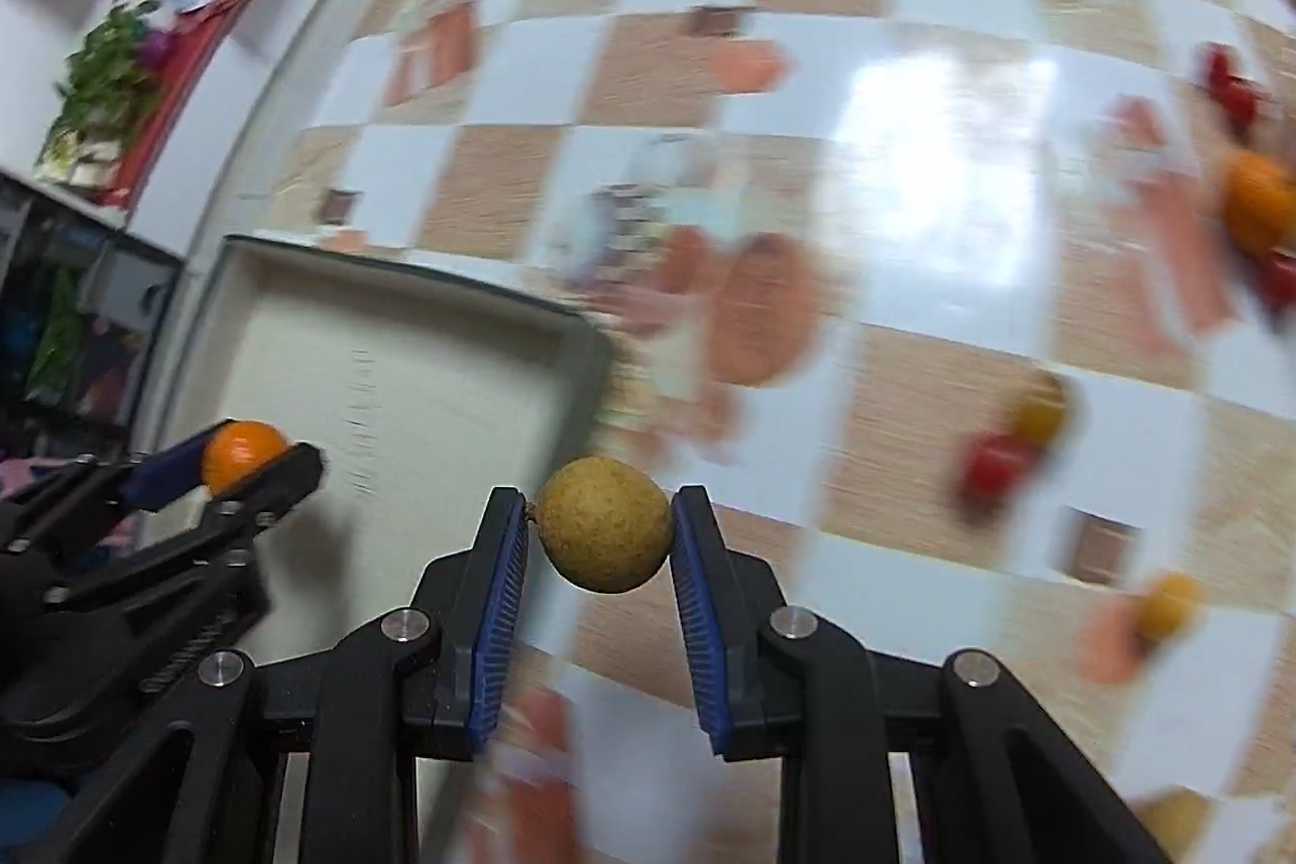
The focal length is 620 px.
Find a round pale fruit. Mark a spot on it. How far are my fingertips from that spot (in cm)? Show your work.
Where the fingertips would meet: at (600, 521), depth ≈ 12.9 cm
Round pale fruit: at (601, 516), depth ≈ 11.0 cm
Ahead = object depth − fingertip depth = 11.0 − 12.9 = -1.9 cm
Right of the fingertips ≈ 0.0 cm
Down from the fingertips ≈ -0.6 cm
Distance = √(ahead² + right² + down²) = √((-1.9)² + 0.0² + (-0.6)²) = 2.0 cm
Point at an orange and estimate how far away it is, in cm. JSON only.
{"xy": [243, 444], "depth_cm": 18.9}
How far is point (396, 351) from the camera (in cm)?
24.2
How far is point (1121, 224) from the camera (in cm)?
14.9
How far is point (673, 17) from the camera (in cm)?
24.5
